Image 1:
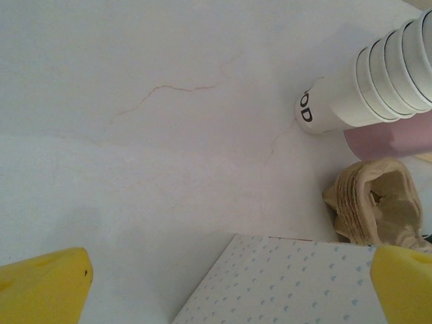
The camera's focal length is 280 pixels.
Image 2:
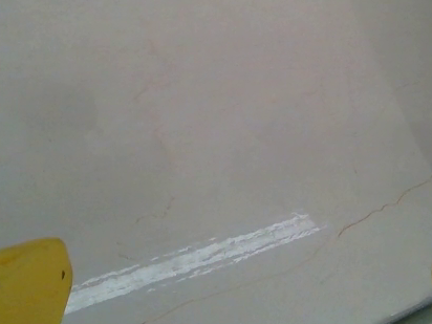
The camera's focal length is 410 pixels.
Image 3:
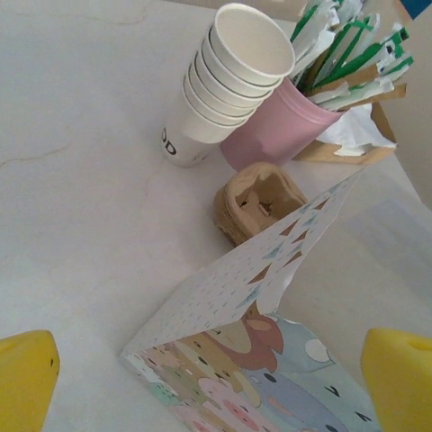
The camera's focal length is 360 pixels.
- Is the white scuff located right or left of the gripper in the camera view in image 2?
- left
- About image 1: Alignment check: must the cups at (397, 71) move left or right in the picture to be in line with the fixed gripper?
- left
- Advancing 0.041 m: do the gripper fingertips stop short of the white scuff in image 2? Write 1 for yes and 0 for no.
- 1
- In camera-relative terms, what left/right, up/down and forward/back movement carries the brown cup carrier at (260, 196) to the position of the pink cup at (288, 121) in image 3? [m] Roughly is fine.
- right by 0.03 m, up by 0.09 m, back by 0.04 m
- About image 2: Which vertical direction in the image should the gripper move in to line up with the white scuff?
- down
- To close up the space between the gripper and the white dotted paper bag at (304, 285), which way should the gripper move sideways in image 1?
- right
